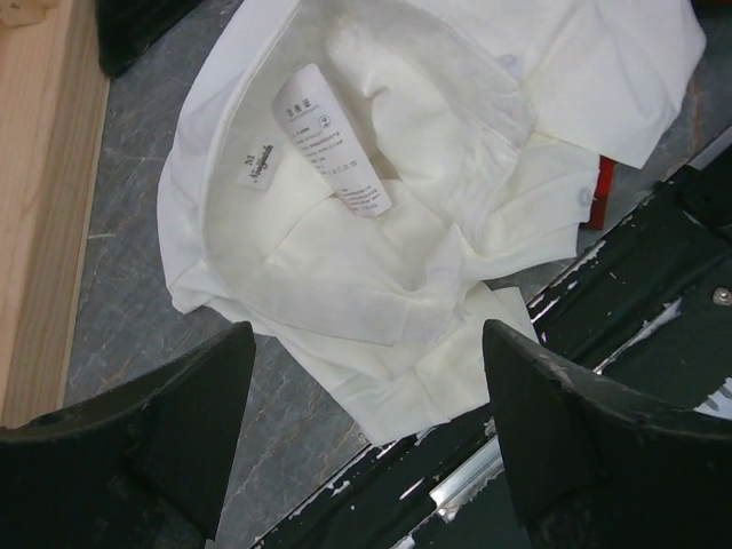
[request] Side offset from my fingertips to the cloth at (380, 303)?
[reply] right: 0.3 inches
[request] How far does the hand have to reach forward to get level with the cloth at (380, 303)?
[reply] 2.5 inches
